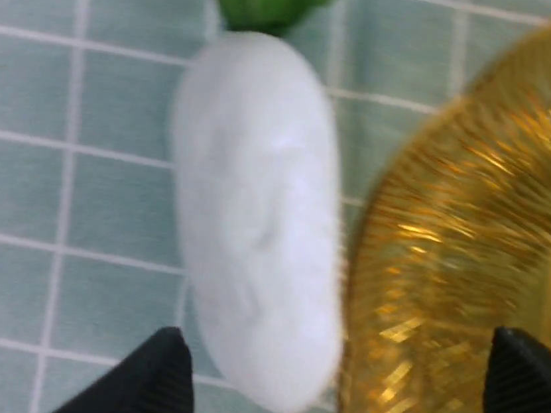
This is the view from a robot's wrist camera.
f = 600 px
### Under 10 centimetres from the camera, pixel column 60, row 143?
No.

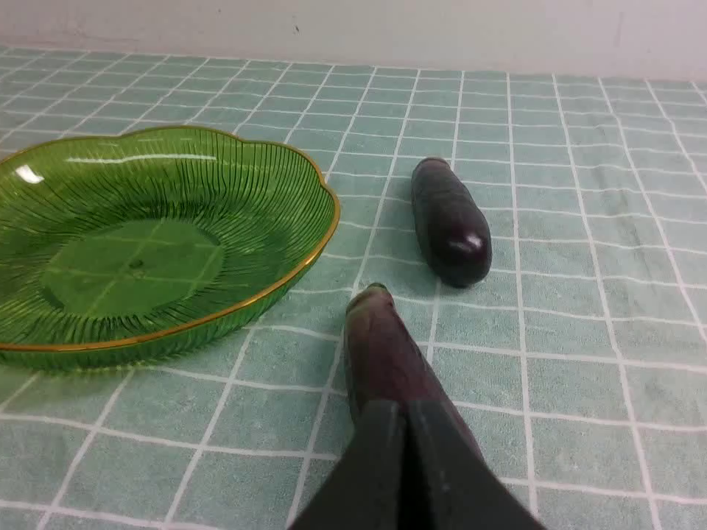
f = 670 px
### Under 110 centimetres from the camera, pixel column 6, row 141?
Yes.

